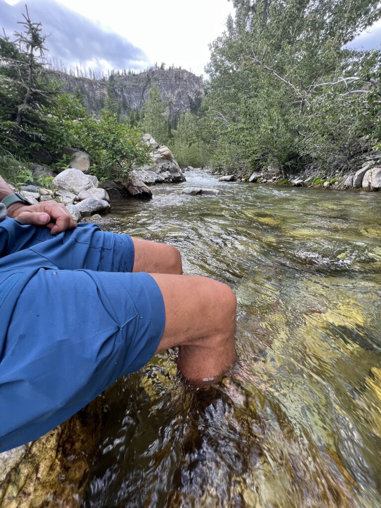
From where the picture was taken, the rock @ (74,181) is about 3806 mm away.
